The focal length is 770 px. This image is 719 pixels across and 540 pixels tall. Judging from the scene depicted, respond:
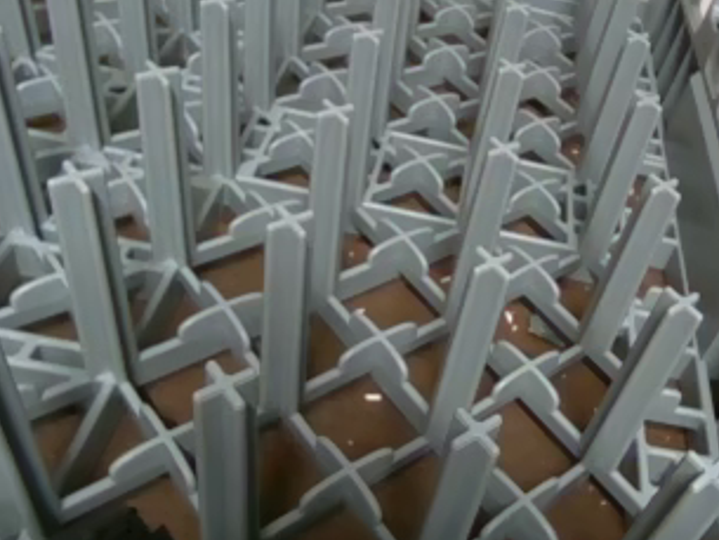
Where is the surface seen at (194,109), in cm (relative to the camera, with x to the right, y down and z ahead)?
(-6.7, -6.7, 34.2)

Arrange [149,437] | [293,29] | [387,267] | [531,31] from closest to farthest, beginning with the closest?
[149,437] < [387,267] < [293,29] < [531,31]

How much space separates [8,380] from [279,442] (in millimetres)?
91

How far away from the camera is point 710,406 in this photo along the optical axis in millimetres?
258

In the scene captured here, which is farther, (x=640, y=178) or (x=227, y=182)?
(x=640, y=178)

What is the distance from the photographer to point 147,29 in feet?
1.164

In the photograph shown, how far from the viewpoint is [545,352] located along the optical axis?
28.8 cm

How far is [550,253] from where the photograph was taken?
31.6cm

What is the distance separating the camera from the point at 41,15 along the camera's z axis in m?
0.397

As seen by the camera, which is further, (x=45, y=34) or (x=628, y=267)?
(x=45, y=34)

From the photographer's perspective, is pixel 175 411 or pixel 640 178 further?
pixel 640 178

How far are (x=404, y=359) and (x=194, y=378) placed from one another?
0.070 m

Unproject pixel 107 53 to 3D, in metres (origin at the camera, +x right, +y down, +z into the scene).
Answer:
(-0.113, -0.100, 0.381)

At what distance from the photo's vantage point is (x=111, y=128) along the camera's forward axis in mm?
342

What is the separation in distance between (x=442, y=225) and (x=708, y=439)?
13.4 cm

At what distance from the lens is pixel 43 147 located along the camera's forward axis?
1.067ft

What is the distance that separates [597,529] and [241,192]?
186mm

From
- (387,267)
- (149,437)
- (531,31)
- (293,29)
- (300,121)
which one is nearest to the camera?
(149,437)

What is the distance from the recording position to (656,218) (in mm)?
232

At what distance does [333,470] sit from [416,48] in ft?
0.891

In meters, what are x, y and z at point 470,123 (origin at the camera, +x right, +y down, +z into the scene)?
(0.058, -0.076, 0.394)

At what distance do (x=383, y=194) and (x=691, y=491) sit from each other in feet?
0.668

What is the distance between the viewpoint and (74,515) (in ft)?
0.730
